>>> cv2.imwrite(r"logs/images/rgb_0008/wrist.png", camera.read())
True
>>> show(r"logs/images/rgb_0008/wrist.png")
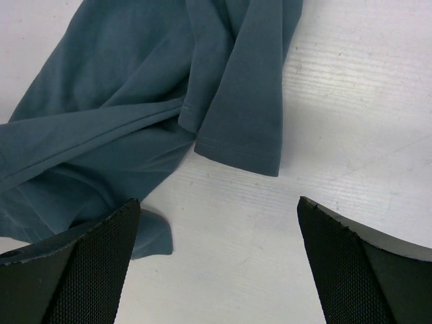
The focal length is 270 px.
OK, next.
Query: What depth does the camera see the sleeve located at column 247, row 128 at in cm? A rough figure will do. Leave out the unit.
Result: 20
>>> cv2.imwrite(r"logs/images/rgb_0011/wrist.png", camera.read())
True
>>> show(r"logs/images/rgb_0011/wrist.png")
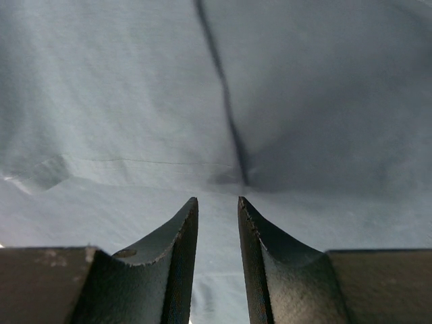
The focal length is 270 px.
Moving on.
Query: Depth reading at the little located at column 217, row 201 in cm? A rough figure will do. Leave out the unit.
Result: 17
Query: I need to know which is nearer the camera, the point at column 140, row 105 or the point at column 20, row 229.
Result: point at column 140, row 105
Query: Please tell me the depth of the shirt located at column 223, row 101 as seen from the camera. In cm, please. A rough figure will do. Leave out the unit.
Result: 12
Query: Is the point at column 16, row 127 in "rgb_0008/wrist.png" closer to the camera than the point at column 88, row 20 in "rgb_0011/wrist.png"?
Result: no
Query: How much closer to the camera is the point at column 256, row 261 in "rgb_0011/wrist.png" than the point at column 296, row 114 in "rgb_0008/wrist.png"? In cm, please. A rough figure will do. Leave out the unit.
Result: 15
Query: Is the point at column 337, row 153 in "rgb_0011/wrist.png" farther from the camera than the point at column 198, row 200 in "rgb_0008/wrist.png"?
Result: no
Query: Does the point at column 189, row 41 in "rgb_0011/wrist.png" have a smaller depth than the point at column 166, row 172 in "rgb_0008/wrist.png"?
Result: yes
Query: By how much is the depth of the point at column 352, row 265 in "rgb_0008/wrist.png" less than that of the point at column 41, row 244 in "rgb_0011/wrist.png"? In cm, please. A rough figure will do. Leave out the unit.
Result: 28
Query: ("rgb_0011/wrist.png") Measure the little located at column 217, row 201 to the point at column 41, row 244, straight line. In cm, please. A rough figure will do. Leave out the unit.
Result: 33
